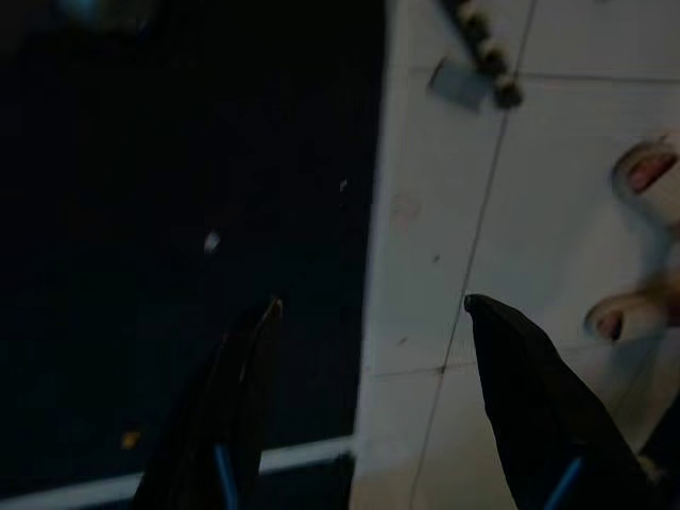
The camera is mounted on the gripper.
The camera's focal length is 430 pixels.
camera-to-pixel (636, 271) distance (mm): 912
farther from viewpoint pixel (565, 281) vs pixel (528, 23): pixel (565, 281)
pixel (341, 457) range from camera (mm): 978
pixel (526, 43) depth value (mm): 601
pixel (481, 197) distance from lens (mm): 721
